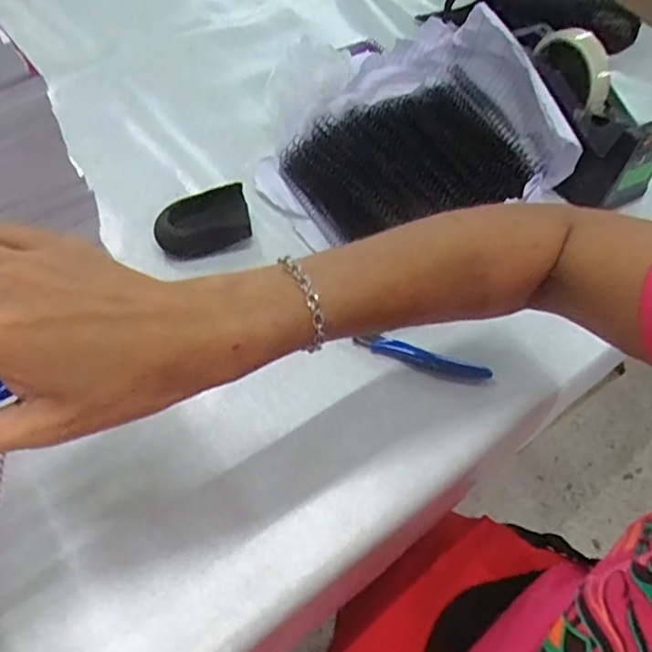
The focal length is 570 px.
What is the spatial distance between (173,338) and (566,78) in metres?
0.501

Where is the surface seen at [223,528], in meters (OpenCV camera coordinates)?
(-0.069, 0.136, 0.386)

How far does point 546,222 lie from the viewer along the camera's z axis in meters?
0.332

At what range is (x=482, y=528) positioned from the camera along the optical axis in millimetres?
577

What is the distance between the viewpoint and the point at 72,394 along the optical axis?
23.2cm

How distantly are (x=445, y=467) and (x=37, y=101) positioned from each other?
1.250ft

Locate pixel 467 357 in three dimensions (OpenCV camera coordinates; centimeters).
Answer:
(11.3, 2.5, 46.1)

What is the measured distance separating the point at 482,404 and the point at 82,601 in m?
0.309

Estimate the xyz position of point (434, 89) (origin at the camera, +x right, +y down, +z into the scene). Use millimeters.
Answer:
(118, -259, 627)

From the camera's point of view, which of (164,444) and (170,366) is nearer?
(170,366)

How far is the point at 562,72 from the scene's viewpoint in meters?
0.560

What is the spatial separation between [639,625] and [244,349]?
23.3 cm

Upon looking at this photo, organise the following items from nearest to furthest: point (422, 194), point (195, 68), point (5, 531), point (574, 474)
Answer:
point (5, 531)
point (422, 194)
point (195, 68)
point (574, 474)

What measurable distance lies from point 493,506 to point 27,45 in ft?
3.912

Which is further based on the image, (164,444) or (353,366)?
(353,366)

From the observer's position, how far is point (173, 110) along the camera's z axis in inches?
25.61

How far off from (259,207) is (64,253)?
1.073 ft

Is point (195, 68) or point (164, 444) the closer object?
point (164, 444)

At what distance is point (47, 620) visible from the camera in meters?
0.351

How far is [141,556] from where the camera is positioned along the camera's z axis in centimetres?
37.5

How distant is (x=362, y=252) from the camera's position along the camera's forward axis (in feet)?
0.969

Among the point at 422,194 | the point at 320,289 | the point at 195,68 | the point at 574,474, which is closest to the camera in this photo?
the point at 320,289

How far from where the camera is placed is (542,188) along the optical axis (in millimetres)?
574
